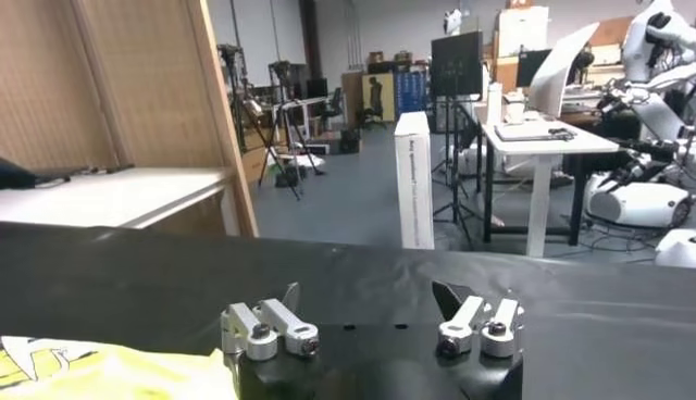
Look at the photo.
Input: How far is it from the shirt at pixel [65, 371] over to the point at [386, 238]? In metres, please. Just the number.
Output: 2.25
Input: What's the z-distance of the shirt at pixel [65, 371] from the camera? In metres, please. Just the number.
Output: 0.40
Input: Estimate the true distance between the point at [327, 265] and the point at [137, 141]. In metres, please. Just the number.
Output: 1.51
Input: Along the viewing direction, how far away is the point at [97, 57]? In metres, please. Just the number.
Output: 1.59
